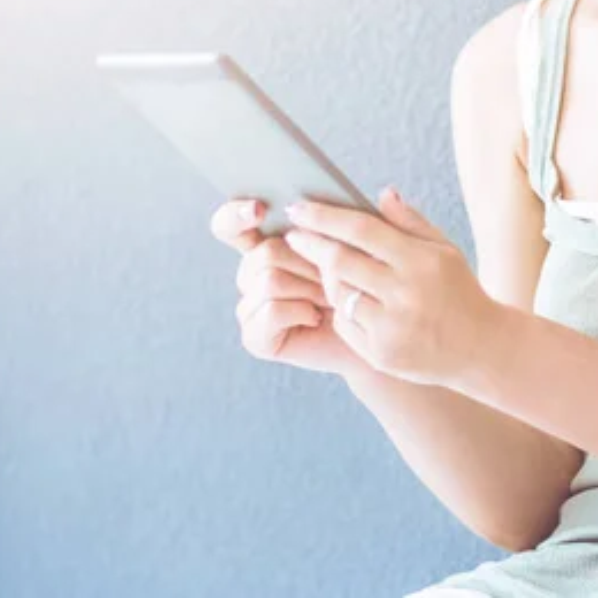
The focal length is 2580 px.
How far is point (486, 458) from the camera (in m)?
1.870
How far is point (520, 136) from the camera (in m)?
1.992
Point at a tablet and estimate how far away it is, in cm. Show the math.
Location: (231, 132)
Endpoints: (106, 54), (378, 212)
Apparent span = sqrt((378 - 106)^2 + (212 - 54)^2) = 315 px
Real span: about 19.0 cm
Distance from the camera = focal length * real span / apparent span = 2580 * 19.0 / 315 = 155.6 cm
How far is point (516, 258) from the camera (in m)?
1.990
